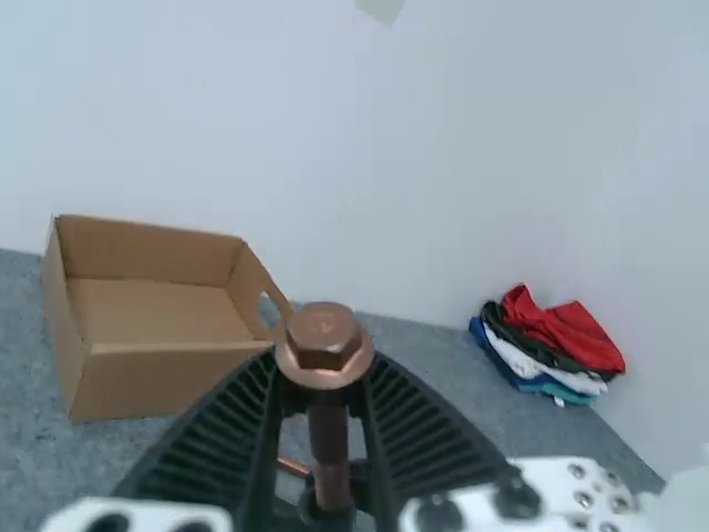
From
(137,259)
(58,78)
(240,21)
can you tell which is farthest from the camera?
(137,259)

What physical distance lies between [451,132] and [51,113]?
16.29 inches

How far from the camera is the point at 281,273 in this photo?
61.1 cm

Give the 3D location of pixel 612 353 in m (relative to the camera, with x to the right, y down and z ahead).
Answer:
(0.374, 0.125, 0.725)

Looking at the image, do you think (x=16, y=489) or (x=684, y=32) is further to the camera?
(x=684, y=32)

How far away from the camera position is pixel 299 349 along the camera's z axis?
113 millimetres

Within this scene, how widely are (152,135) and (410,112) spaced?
0.902 feet

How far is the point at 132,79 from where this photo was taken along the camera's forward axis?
0.441 meters

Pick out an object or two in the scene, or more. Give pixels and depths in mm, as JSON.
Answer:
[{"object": "wall", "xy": [465, 145], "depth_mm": 617}]

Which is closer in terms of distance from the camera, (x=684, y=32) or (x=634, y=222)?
(x=684, y=32)

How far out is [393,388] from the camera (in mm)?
107

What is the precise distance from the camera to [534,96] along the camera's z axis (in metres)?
0.620

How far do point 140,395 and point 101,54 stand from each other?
0.934 feet

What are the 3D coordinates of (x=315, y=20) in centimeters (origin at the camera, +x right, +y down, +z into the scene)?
(-3.6, -23.5, 47.9)

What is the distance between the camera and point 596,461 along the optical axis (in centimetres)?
62.1

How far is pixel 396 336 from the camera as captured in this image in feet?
2.213

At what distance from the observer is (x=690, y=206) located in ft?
2.251
